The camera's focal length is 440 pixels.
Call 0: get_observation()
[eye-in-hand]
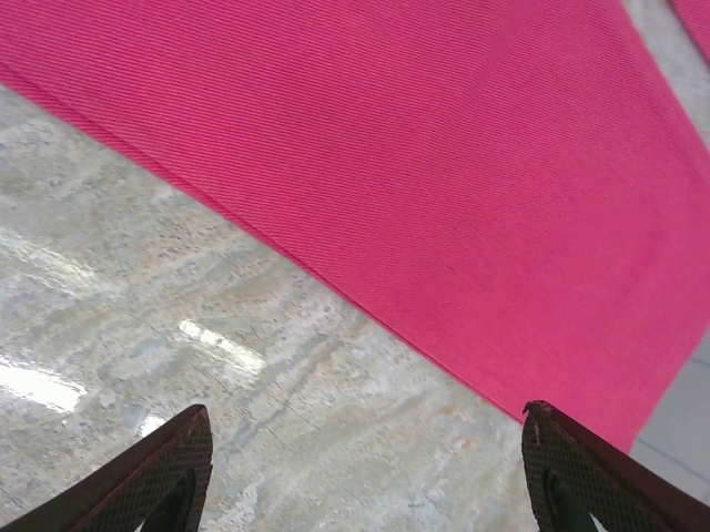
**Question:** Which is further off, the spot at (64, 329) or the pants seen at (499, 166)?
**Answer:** Out of the spot at (64, 329) and the pants seen at (499, 166), the one further from the camera is the pants seen at (499, 166).

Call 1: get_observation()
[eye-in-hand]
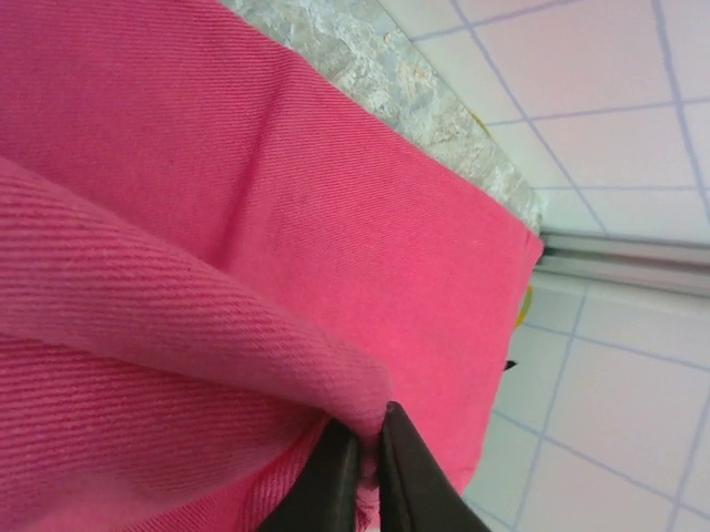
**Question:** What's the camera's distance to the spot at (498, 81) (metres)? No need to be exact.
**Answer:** The z-distance from the camera to the spot at (498, 81) is 0.23 m.

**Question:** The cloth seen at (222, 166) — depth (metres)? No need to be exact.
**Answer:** From the viewpoint of this photo, the cloth seen at (222, 166) is 0.16 m away.

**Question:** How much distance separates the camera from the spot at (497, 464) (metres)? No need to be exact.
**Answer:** The depth of the spot at (497, 464) is 0.37 m.

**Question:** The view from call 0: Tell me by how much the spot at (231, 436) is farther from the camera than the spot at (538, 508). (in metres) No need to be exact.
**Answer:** Measured from the camera, the spot at (231, 436) sits behind the spot at (538, 508) by 0.11 m.

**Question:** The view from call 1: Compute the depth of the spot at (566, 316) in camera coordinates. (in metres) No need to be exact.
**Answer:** The photo places the spot at (566, 316) at a depth of 0.38 m.

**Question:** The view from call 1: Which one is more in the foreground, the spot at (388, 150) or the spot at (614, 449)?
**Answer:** Weighing the spot at (388, 150) against the spot at (614, 449) for camera distance, the nearer is the spot at (388, 150).

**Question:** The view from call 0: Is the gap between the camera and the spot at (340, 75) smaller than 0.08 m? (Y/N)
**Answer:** N.

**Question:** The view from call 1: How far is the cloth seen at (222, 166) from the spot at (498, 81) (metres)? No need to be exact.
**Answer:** The distance of the cloth seen at (222, 166) from the spot at (498, 81) is about 0.15 m.

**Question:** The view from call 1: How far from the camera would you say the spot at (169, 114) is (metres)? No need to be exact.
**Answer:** The camera sees the spot at (169, 114) at a depth of 0.15 m.

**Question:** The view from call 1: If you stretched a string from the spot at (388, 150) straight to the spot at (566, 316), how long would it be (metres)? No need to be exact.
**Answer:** The straight-line distance between the spot at (388, 150) and the spot at (566, 316) is 0.25 m.

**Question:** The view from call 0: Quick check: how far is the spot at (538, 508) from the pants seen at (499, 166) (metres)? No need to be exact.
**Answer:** The straight-line distance between the spot at (538, 508) and the pants seen at (499, 166) is 0.17 m.

